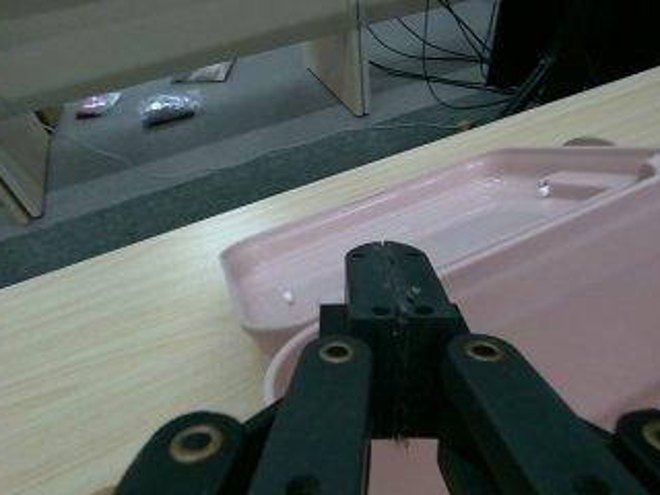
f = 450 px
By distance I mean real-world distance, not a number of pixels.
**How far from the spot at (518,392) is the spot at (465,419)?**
From the spot at (465,419) to the spot at (518,392) it is 0.9 cm.

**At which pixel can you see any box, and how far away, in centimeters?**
(634,310), 18.8 cm

